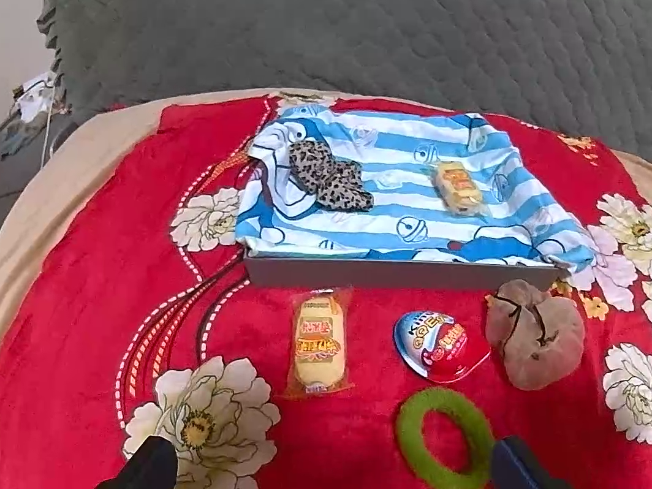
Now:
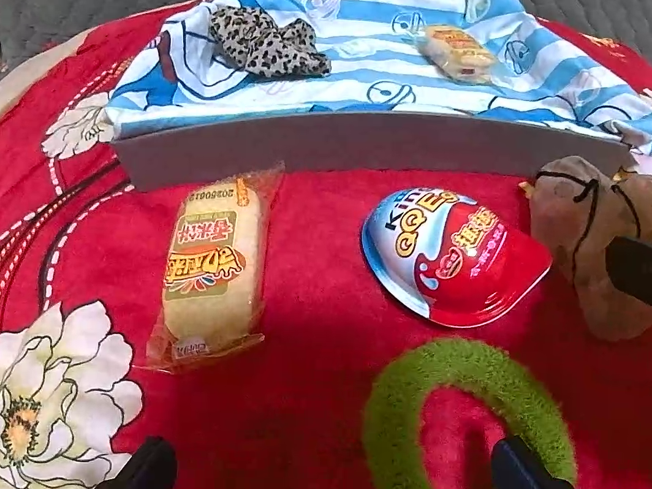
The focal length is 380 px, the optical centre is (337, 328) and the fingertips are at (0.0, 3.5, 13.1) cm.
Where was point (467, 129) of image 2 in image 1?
[456, 270]
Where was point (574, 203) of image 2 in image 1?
[508, 317]
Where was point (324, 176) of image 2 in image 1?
[373, 293]
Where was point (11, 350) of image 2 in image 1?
[179, 381]
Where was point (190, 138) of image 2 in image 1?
[296, 264]
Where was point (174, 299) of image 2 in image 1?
[304, 363]
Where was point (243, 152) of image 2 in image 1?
[326, 275]
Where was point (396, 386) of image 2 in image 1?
[411, 409]
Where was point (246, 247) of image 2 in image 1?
[340, 338]
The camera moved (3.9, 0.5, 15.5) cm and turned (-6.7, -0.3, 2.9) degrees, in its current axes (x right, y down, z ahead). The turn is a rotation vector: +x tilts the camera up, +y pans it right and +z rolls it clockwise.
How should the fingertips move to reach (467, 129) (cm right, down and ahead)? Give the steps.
In image 1: (456, 270)
Lens distortion: too large to triangulate
Depth ~ 16.9 cm
Right of the camera ~ 6.7 cm
Down from the camera ~ -10.3 cm
Offset = (right, down, depth) - fingertips = (6.7, -10.3, 16.9) - (0.0, 3.5, 13.1) = (6.7, -13.8, 3.8) cm
Between the fingers? no
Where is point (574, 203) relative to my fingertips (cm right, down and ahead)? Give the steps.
In image 1: (508, 317)
Lens distortion: too large to triangulate
Depth ~ 13.9 cm
Right of the camera ~ 10.6 cm
Down from the camera ~ -5.6 cm
Offset = (right, down, depth) - fingertips = (10.6, -5.6, 13.9) - (0.0, 3.5, 13.1) = (10.6, -9.1, 0.8) cm
Between the fingers? no
